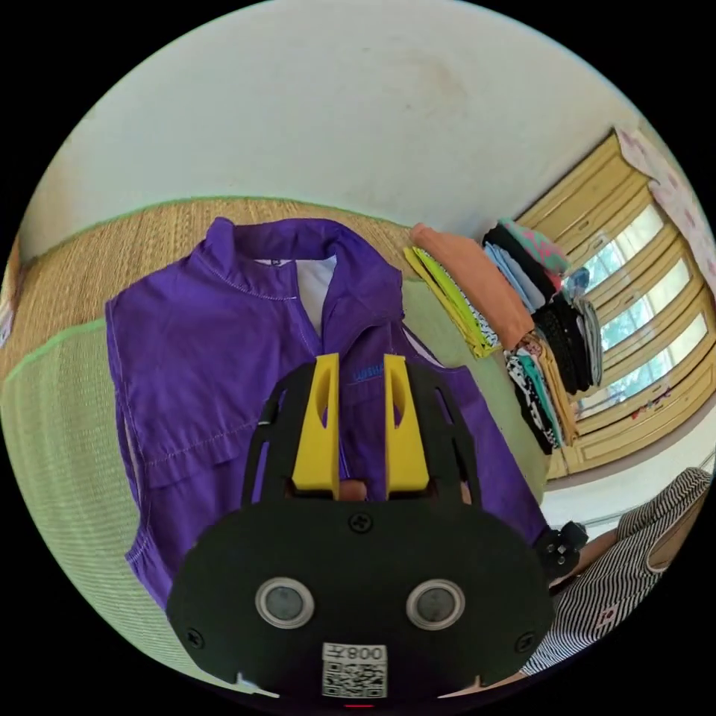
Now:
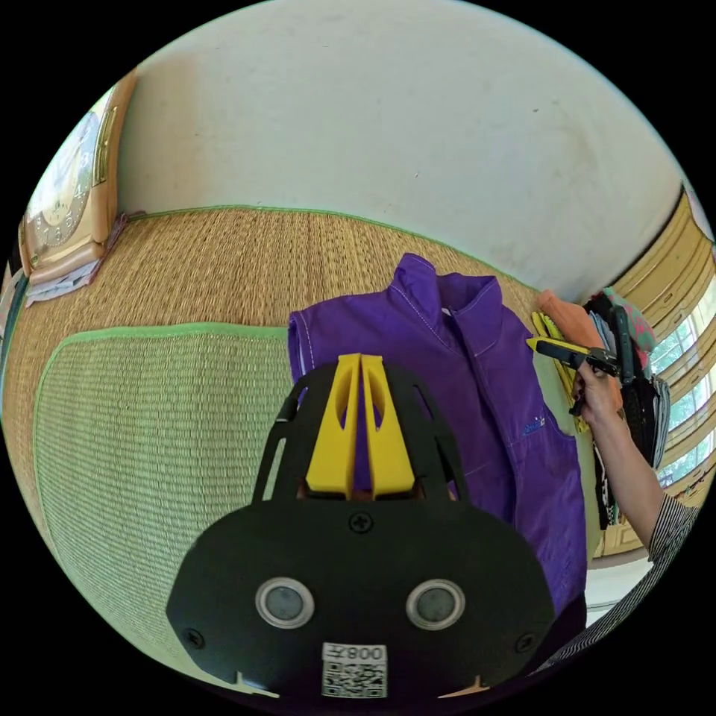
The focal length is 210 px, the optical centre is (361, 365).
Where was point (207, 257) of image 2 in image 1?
[68, 279]
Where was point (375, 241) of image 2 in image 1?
[198, 215]
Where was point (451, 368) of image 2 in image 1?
[243, 312]
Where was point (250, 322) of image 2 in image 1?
[87, 321]
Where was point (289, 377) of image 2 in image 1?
[105, 355]
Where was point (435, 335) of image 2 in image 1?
[227, 284]
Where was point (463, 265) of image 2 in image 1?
[306, 214]
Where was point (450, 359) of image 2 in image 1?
[244, 303]
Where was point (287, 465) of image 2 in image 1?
on the gripper
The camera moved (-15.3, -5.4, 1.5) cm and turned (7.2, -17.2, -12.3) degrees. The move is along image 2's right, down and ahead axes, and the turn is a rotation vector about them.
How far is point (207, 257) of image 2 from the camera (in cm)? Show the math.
Same point in image 1: (68, 279)
Lens distortion: too large to triangulate
Depth ~ 19.4 cm
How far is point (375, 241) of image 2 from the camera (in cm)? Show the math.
Same point in image 1: (198, 215)
Lens distortion: too large to triangulate
Depth ~ 30.5 cm
